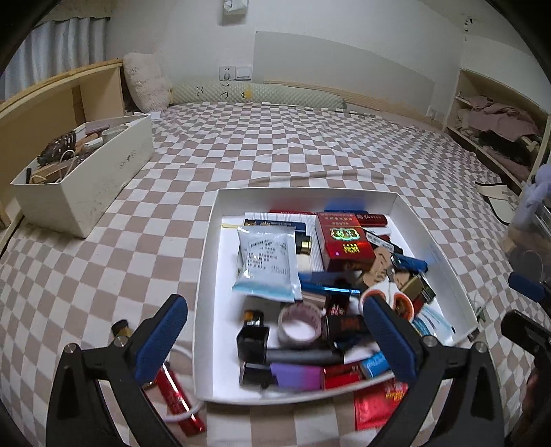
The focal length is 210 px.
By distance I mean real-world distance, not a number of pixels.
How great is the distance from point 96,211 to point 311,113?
0.855 metres

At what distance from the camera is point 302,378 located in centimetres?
15.4

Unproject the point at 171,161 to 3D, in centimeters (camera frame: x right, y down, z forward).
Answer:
(-23.8, -17.5, 43.3)

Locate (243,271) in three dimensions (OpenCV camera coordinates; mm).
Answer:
(-28, 34, 198)

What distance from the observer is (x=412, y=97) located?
91.9 cm

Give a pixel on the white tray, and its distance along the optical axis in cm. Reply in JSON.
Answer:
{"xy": [206, 275], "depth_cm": 21.2}

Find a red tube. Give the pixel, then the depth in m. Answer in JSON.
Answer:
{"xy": [175, 395], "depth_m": 0.136}

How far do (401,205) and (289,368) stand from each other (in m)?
0.316

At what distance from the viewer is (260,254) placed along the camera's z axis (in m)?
0.211

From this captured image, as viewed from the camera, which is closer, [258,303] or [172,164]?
[258,303]

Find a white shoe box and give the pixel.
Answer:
(86, 179)

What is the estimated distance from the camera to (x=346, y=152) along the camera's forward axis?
0.517 m

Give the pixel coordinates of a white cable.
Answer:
[195, 409]

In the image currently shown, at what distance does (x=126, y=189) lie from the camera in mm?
353

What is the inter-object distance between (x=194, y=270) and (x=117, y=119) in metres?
0.462

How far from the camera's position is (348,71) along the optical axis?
850 millimetres

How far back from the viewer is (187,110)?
0.725 meters

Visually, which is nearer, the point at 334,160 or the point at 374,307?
the point at 374,307

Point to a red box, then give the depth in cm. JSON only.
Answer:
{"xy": [344, 240], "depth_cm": 23.3}

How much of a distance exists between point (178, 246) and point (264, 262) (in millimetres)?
141

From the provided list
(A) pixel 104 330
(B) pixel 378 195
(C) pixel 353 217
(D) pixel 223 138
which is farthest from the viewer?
(D) pixel 223 138

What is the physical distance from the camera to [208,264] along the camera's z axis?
0.225 m

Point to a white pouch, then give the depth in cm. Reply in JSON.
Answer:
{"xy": [267, 261], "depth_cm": 20.9}
